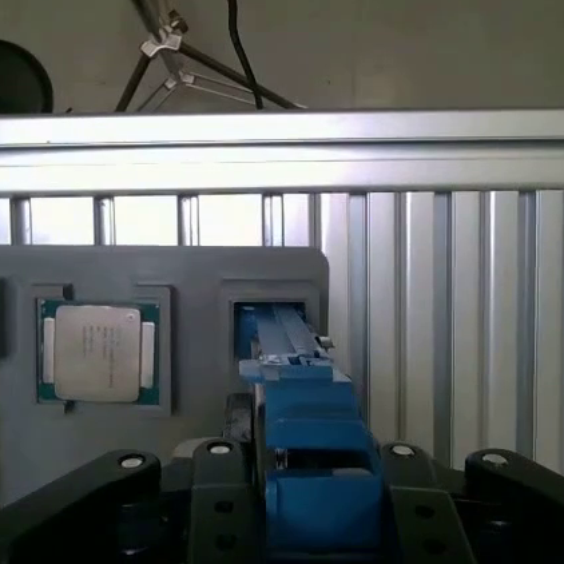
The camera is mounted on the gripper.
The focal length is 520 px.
Prompt: need width of the square silver processor chip
1) 2.1 centimeters
2) 6.9 centimeters
3) 12.6 centimeters
4) 3.8 centimeters
Response: 4)

Prompt: How far into the scene is the square silver processor chip, counting from the camera?
1) 22.5 centimeters
2) 13.7 centimeters
Response: 1)

